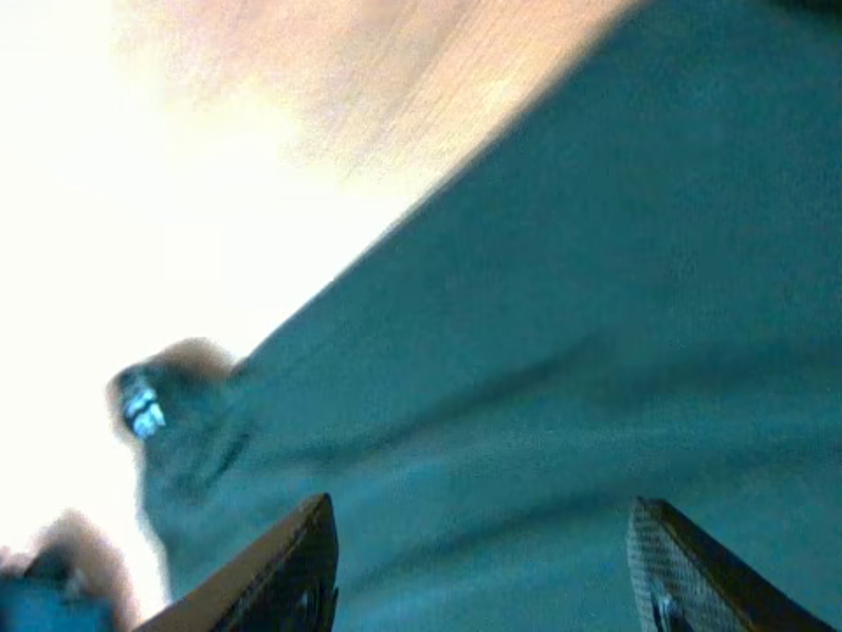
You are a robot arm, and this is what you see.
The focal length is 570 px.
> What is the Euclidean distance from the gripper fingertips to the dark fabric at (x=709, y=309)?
~14.9 centimeters
